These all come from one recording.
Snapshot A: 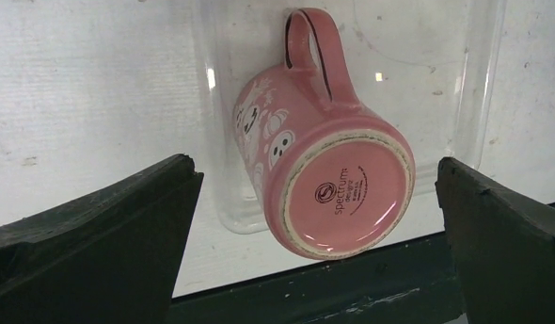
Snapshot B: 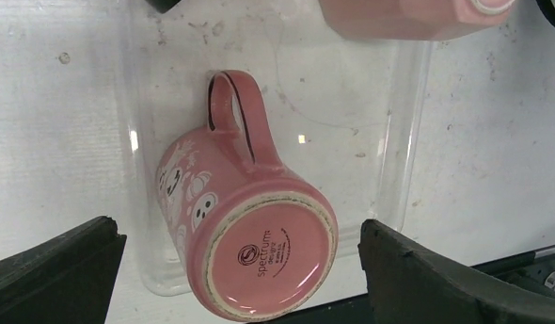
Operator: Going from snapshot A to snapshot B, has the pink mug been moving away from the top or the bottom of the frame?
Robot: the top
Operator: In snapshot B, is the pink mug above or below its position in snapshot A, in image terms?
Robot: below
